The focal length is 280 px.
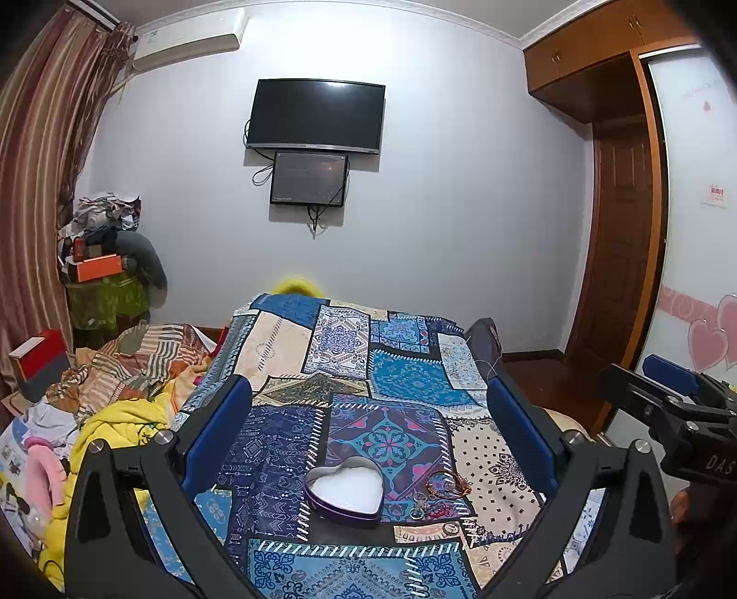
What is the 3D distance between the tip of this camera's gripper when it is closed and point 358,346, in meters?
0.691

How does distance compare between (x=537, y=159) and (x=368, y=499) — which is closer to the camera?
(x=368, y=499)

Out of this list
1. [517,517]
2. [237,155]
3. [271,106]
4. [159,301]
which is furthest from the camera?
[159,301]

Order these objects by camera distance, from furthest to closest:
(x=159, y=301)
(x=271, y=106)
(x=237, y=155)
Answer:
(x=159, y=301), (x=237, y=155), (x=271, y=106)

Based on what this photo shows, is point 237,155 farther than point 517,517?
Yes

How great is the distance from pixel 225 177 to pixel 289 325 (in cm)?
111.5

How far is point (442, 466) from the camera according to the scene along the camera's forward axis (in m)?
0.362

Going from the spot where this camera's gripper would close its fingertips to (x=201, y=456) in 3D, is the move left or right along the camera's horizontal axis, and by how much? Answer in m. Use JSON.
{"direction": "left", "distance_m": 0.053}

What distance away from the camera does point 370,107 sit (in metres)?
1.303

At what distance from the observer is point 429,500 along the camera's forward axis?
30.5 centimetres

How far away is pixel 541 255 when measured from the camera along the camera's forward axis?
175.6 cm

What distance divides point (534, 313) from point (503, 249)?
1.953 ft

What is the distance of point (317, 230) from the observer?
1.521 metres

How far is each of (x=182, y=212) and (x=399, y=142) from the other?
1.338 meters

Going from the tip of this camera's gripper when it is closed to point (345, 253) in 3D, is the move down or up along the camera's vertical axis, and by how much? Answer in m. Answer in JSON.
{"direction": "up", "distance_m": 0.282}

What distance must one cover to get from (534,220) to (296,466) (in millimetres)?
1983

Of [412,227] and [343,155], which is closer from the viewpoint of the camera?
[343,155]

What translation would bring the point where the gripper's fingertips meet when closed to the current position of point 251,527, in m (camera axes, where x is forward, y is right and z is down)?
(0.097, -0.139, 0.235)

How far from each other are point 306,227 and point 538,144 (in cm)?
170.3

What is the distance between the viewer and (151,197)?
1.292 m

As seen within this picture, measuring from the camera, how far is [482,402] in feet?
2.023

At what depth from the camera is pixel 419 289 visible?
1.696m

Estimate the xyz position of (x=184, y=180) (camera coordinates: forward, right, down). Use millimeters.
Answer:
(1313, -1101, -692)

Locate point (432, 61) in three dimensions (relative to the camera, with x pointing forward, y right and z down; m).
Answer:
(1.301, 0.398, -1.499)

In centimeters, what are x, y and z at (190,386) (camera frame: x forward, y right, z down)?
(54.6, -42.4, 21.0)

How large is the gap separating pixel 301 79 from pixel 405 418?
166.5 cm

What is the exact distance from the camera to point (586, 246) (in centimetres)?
173.4
